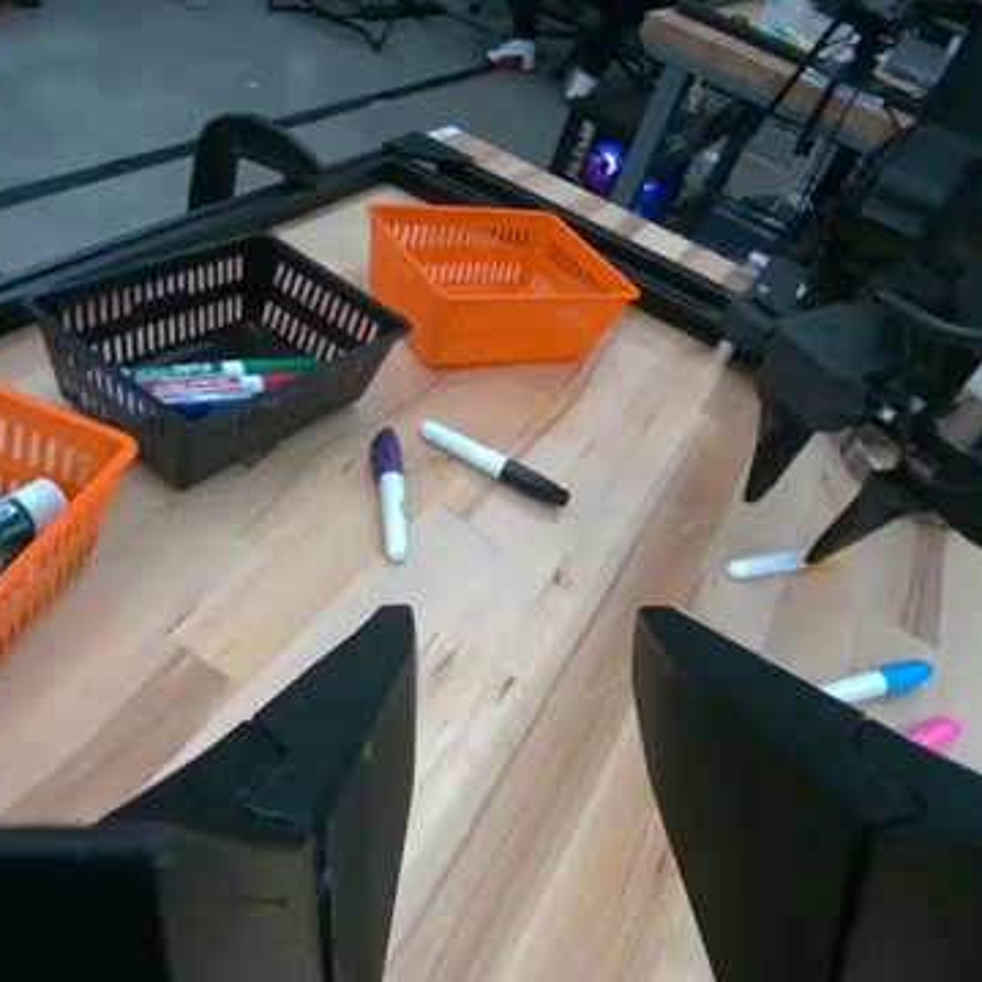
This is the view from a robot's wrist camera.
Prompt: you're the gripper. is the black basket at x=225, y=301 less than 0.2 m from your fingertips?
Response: No.

